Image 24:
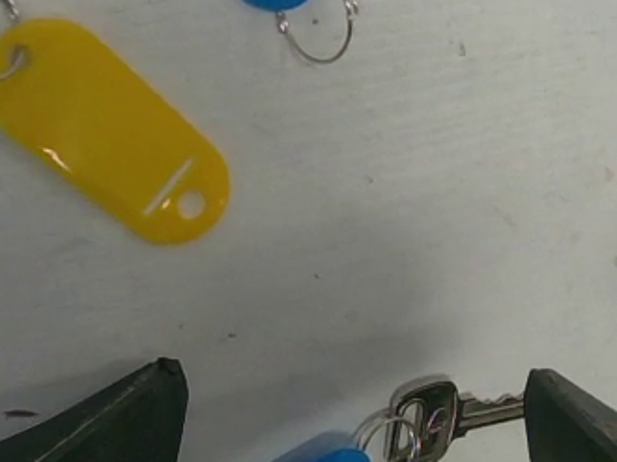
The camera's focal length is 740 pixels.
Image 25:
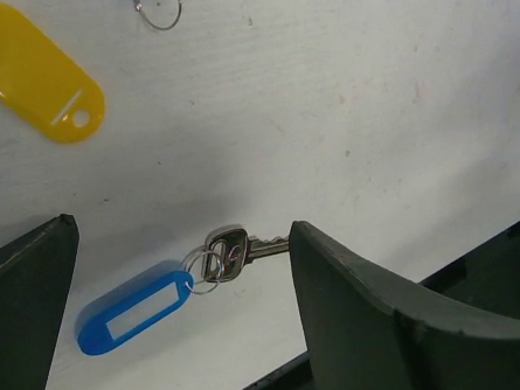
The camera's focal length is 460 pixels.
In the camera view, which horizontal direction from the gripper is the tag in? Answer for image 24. left
